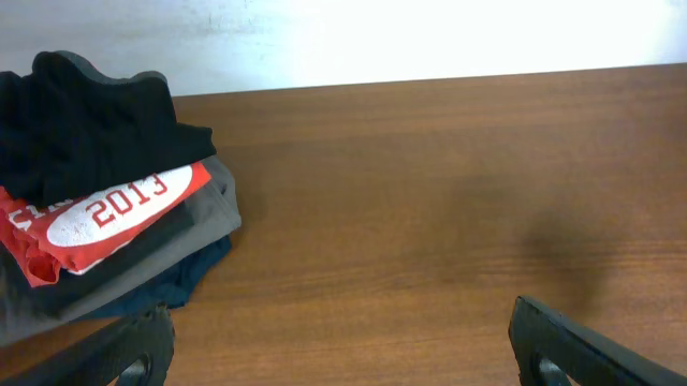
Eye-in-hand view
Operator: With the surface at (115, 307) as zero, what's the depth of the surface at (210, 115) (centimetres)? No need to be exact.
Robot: 25
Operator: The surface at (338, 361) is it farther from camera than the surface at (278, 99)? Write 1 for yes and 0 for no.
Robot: 0
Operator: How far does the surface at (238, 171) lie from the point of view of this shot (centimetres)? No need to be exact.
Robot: 54
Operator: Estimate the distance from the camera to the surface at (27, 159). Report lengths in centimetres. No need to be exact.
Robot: 32
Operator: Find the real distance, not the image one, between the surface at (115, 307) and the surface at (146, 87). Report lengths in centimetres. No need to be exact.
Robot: 27
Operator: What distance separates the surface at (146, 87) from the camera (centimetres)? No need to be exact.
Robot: 44
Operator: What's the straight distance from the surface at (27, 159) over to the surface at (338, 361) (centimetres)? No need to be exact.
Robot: 36
